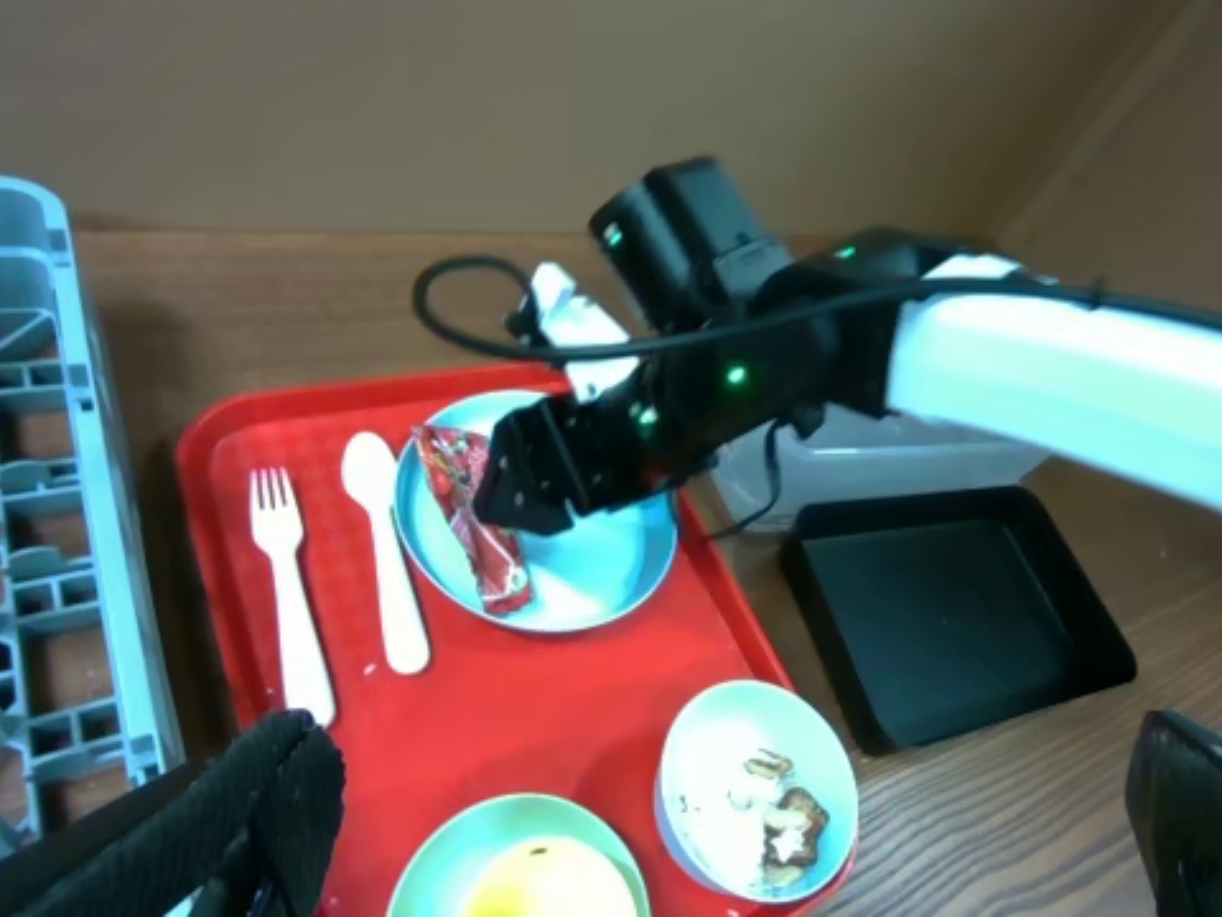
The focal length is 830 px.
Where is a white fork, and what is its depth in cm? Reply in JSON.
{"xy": [278, 520], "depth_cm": 47.0}
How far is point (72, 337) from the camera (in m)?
0.390
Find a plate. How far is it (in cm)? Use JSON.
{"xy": [599, 564], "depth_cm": 54.5}
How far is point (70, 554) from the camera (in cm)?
42.0
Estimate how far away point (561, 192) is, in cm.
69.6
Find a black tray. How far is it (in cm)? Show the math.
Pixel: (963, 627)
Edge pixels: (922, 496), (992, 722)
Size in the image = √((992 − 922)² + (722 − 496)²) = 237 px
Actual size ≈ 18.0 cm
Depth = focal length × actual size / size in the image = 830 × 18.0 / 237 = 63.0 cm
